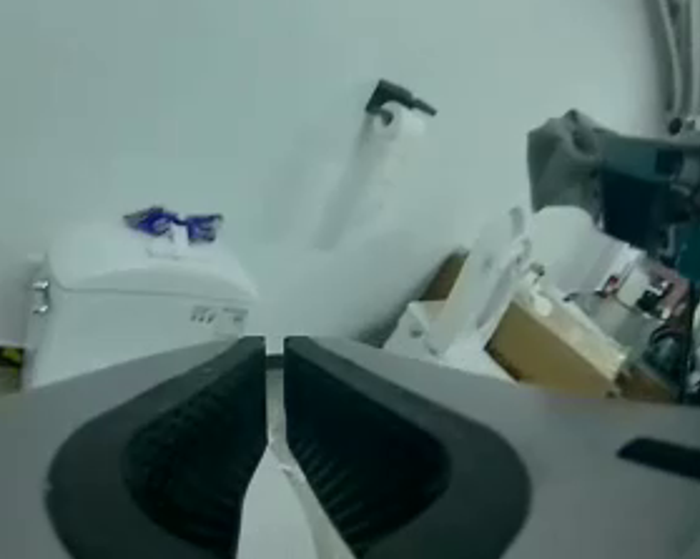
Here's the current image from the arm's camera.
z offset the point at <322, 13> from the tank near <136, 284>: 5.8 in.
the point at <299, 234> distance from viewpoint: 43.2 in.
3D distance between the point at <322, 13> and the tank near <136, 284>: 26.9 in.
